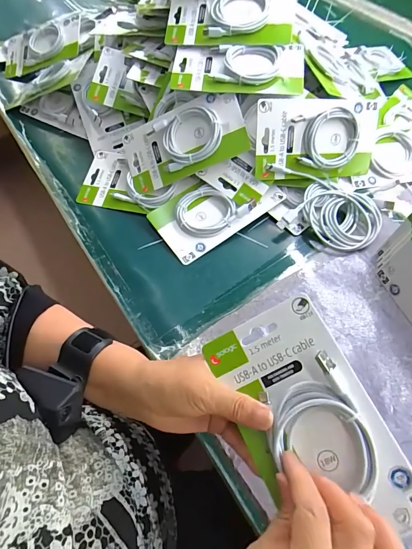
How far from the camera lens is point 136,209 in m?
0.488

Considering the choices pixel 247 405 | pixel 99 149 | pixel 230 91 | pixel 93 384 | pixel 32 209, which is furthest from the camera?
pixel 32 209

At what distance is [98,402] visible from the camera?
0.304 meters

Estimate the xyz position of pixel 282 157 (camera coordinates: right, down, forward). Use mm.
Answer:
(104, -160, 453)

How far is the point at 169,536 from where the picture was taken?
14.48 inches

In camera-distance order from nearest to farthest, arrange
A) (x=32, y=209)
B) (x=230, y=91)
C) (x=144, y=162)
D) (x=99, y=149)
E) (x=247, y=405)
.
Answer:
(x=247, y=405) → (x=230, y=91) → (x=144, y=162) → (x=99, y=149) → (x=32, y=209)

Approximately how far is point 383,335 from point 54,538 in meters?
0.361

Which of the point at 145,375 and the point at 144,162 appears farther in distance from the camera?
the point at 144,162

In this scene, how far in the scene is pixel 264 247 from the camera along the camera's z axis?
46.0 cm

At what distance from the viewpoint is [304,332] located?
26.6 cm

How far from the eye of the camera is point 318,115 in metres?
0.436

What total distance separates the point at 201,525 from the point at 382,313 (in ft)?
1.692

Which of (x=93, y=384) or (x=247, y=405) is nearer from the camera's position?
(x=247, y=405)

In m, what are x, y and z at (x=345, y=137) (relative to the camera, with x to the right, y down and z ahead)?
(0.195, -0.192, 0.466)

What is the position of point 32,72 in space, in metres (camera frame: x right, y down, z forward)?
(-0.351, -0.409, 0.674)

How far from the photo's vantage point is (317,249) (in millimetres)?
454

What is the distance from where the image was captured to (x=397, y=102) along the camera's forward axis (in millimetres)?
564

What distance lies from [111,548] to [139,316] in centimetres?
22.1

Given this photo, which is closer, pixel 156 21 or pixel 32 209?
pixel 156 21

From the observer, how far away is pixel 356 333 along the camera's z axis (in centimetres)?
38.9

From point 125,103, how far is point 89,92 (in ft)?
0.259

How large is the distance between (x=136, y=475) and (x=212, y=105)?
47.1cm

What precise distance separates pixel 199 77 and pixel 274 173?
0.169m
